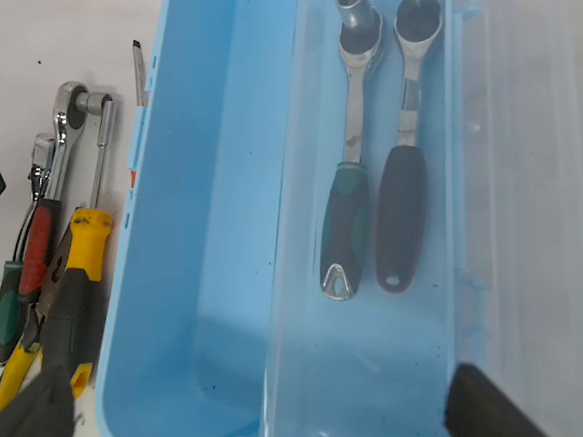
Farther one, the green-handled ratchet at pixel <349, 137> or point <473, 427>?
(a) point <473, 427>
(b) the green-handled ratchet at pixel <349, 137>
(b)
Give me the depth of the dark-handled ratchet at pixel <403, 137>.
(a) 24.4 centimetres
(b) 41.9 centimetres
(a)
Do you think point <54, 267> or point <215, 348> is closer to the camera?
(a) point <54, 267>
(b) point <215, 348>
(b)
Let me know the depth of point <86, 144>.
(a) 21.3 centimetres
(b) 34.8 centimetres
(b)
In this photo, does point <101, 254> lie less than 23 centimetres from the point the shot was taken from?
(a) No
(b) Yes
(a)
